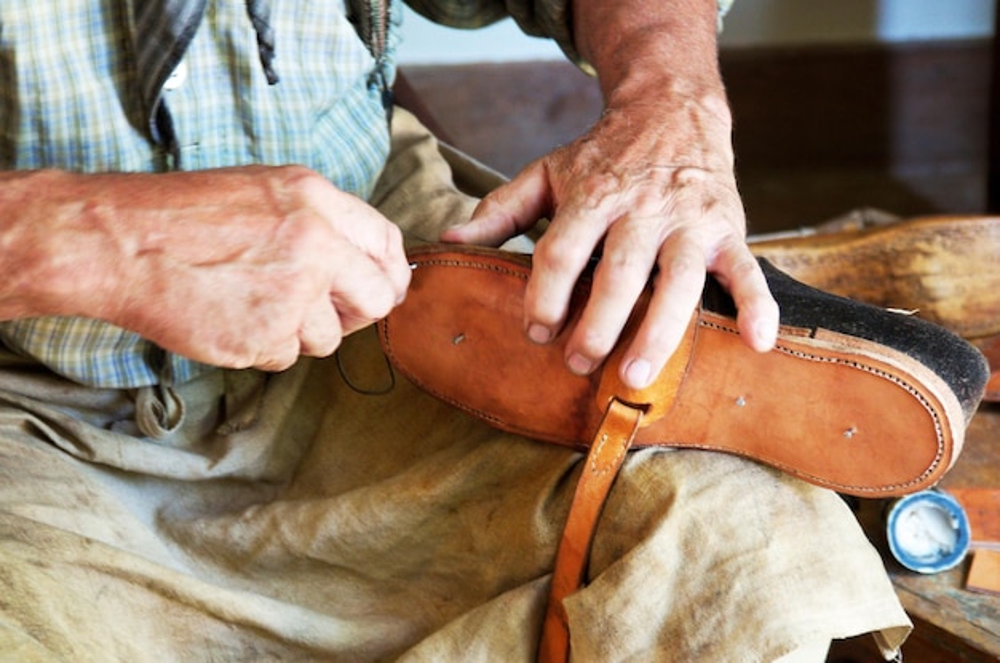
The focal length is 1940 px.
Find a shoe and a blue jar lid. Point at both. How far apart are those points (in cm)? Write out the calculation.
Shoe: pixel (716, 384), depth ≈ 93.8 cm
Blue jar lid: pixel (928, 531), depth ≈ 119.3 cm
Gap in the image plane ≈ 18.7 cm
Depth gap = 119.3 - 93.8 = 25.5 cm
Distance = √(gap in the image plane² + depth gap²) = √(18.7² + 25.5²) = 31.6 cm
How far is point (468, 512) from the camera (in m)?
1.00
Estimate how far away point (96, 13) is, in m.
1.01
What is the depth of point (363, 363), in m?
1.08
